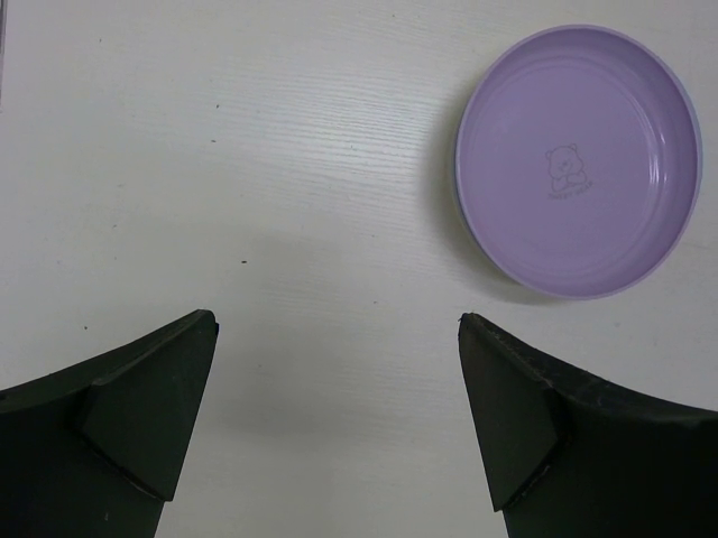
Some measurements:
Find a purple plate and give the pixel. Format: JSON
Answer: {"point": [578, 157]}
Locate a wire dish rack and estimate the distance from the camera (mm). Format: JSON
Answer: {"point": null, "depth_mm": null}
Give the 3D distance separating the spot at pixel (613,393) and the spot at pixel (478,168). [mm] Format: JSON
Answer: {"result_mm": 278}
